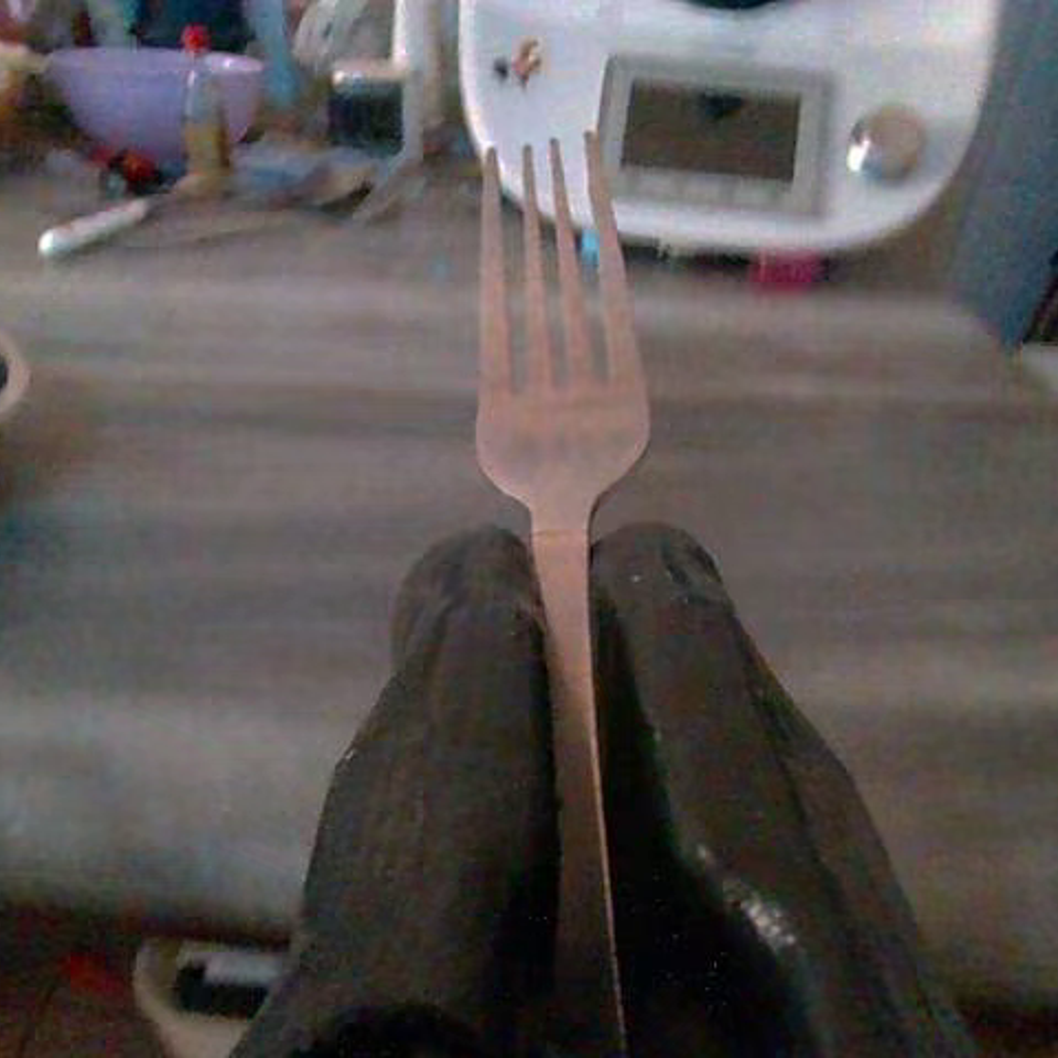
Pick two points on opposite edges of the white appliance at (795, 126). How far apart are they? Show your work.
Physical size: about 25.9 cm
Endpoints: (470, 126), (975, 126)
Size in the image = 975 - 470 = 505 px
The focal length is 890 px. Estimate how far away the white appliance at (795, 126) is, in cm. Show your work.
Distance from the camera = focal length * physical size / size in the image = 890 * 25.9 / 505 = 45.6 cm
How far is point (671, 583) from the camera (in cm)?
8.0
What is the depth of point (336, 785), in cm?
6.6
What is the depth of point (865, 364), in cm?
37.2
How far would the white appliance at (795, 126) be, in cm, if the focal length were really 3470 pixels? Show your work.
Distance from the camera = focal length * physical size / size in the image = 3470 * 25.9 / 505 = 178.0 cm
